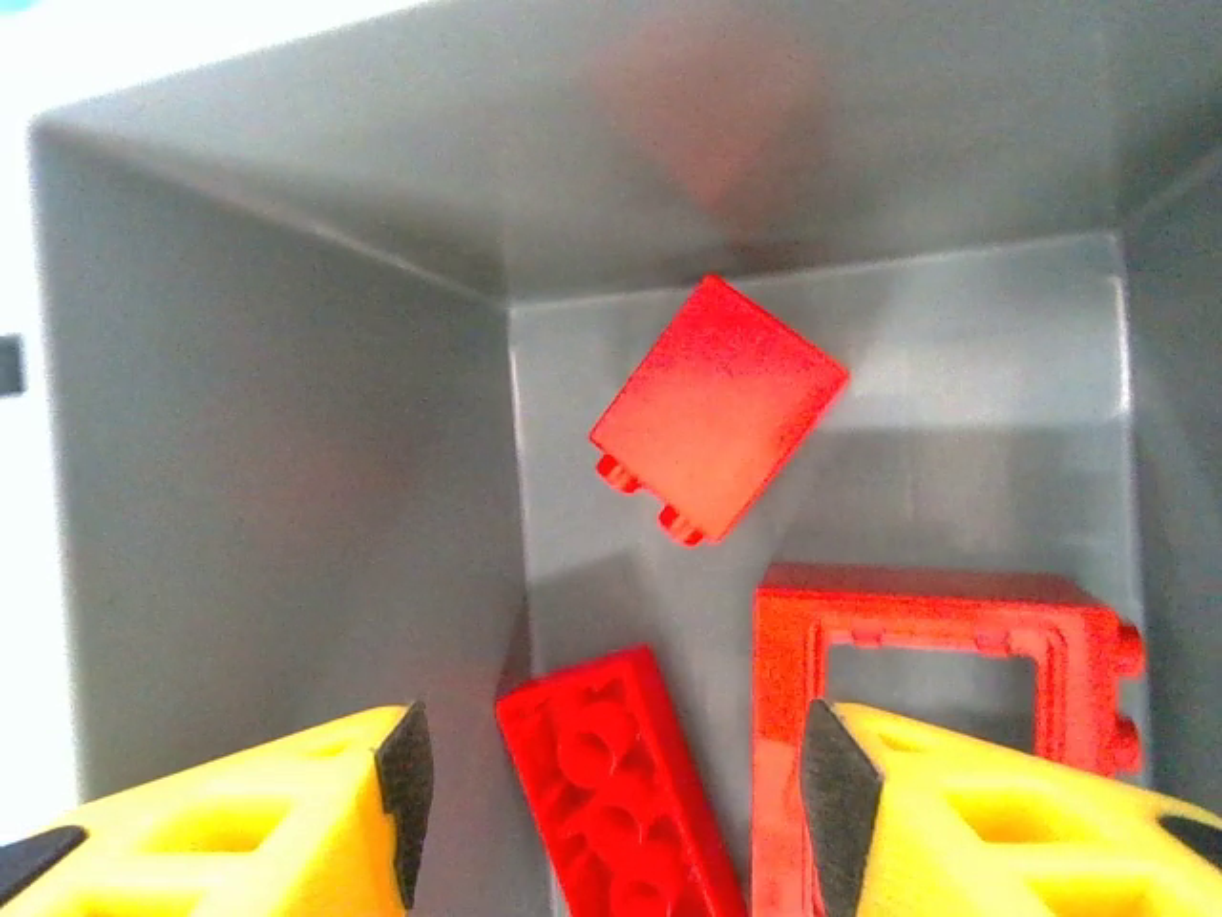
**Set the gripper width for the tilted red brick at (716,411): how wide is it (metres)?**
It measures about 0.032 metres.

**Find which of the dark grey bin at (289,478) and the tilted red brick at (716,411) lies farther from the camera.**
I'd go with the tilted red brick.

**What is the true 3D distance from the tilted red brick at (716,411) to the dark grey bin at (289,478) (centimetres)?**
Best guess: 7.2 centimetres.

